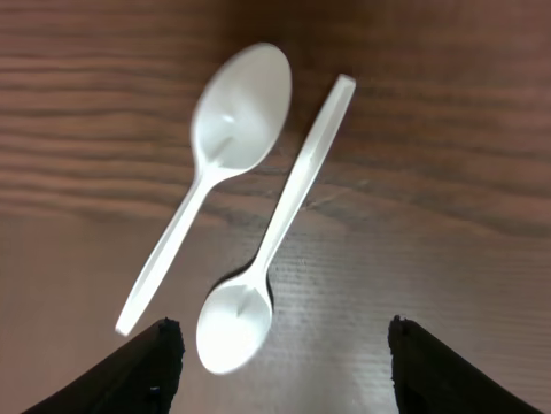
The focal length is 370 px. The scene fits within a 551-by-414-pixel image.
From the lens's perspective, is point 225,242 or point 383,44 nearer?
point 383,44

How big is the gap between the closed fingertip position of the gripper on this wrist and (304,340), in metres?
0.113

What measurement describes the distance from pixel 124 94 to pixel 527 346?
0.787 feet

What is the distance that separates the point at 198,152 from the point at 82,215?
0.073 m

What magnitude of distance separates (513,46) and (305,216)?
11.9cm

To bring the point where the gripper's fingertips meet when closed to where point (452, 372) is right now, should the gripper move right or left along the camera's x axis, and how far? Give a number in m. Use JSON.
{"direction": "right", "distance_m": 0.032}

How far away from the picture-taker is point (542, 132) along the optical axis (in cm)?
16.7

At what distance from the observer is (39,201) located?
19.6 centimetres

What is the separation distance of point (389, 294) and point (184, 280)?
107 millimetres

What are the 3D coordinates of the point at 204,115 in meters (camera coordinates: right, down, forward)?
(-0.032, -0.042, 0.170)

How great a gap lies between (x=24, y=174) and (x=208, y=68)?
0.111 metres

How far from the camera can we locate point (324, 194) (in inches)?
7.16

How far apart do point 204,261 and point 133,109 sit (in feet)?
0.272

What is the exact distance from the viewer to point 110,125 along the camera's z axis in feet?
0.603

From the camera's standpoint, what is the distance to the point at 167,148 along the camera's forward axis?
184 millimetres

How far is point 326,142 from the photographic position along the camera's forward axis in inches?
6.91

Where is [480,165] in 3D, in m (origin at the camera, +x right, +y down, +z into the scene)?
(0.096, -0.020, 0.172)

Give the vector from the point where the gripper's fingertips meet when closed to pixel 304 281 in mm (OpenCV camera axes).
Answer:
(15, 4, 97)

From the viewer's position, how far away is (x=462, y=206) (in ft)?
0.580

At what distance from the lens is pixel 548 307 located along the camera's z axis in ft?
0.604

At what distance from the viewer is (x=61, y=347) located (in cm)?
21.5

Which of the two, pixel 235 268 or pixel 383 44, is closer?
pixel 383 44

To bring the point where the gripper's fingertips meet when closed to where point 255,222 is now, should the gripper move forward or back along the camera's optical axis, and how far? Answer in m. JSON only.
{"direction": "forward", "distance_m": 0.093}

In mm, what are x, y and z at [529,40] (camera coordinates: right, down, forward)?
(111, -72, 159)
